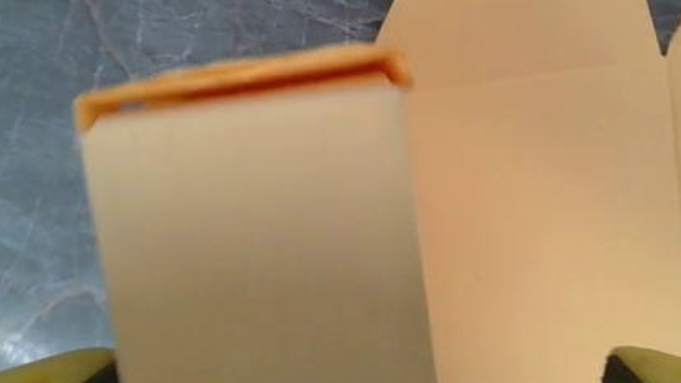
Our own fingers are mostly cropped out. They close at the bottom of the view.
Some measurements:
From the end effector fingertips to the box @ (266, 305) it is 25 mm.
